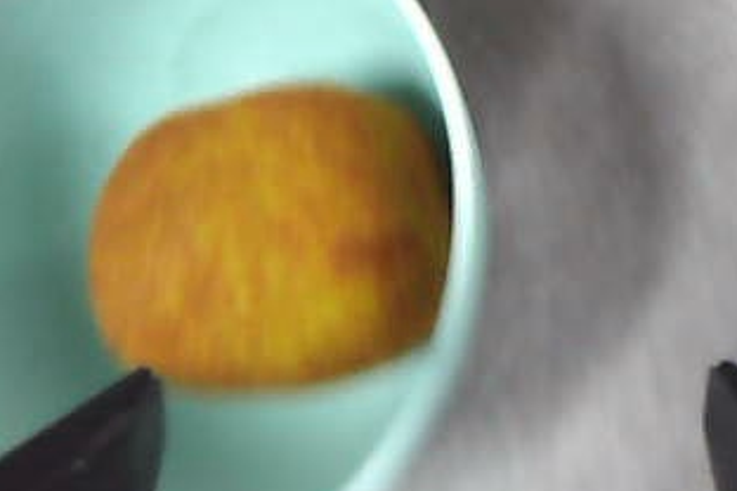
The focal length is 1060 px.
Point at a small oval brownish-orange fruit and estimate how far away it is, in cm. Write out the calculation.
Position in the image: (272, 220)
Edges: (270, 90), (270, 385)
Apparent span = 385 - 90 = 295 px
Physical span ≈ 5.1 cm
Distance from the camera = focal length × physical span / apparent span = 1060 × 5.1 / 295 = 18.3 cm
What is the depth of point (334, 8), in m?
0.211
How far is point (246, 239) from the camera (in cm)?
17.8
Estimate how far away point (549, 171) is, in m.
0.210
